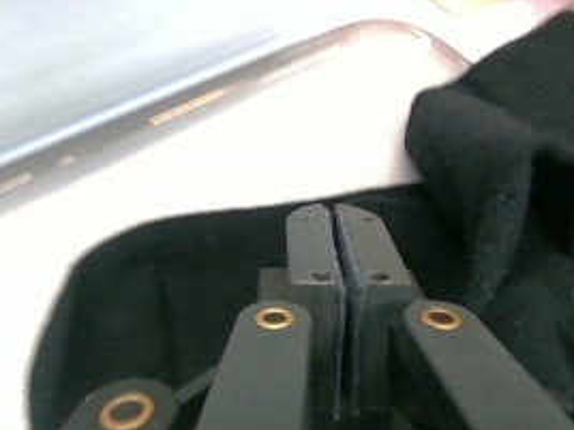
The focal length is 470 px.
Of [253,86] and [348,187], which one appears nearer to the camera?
[348,187]

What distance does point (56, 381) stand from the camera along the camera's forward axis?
108 mm

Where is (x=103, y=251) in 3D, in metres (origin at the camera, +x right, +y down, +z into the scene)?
(-0.052, 0.010, 0.131)

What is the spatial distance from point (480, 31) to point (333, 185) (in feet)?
0.42

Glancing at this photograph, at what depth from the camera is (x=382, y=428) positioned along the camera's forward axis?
0.376 ft

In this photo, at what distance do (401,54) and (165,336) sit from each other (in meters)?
0.17

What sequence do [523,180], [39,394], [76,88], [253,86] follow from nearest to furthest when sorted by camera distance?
[39,394]
[523,180]
[76,88]
[253,86]

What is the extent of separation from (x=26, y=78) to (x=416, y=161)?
14.4 centimetres

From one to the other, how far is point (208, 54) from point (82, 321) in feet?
0.41

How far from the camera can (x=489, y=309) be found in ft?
0.43

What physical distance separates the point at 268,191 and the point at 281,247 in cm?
2.7

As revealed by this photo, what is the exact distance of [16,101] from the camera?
0.525ft

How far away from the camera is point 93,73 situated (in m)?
0.17

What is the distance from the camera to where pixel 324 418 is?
11.2 cm

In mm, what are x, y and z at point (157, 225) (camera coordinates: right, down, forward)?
(-40, 3, 142)

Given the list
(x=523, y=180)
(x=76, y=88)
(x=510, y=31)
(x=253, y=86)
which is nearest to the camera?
(x=523, y=180)

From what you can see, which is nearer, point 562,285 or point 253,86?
point 562,285

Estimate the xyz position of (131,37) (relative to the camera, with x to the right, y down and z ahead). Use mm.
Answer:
(-60, -69, 180)

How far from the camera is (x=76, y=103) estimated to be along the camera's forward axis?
171 mm

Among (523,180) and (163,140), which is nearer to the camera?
(523,180)

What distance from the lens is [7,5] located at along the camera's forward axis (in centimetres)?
16.2

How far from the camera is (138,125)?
0.18 m

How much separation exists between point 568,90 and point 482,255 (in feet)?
0.35
